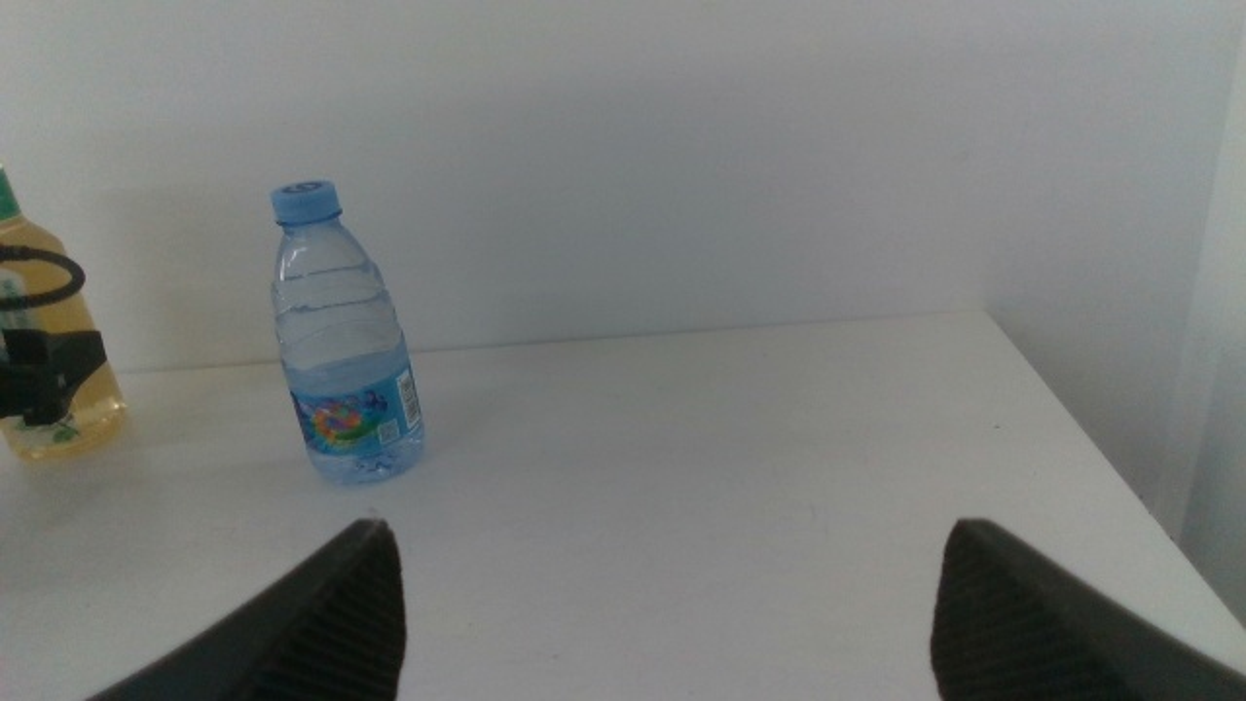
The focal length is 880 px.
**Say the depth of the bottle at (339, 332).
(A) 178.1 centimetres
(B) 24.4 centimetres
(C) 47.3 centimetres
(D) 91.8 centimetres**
C

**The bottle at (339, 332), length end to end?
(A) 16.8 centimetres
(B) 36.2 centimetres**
A

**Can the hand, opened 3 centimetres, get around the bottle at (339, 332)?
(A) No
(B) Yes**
A

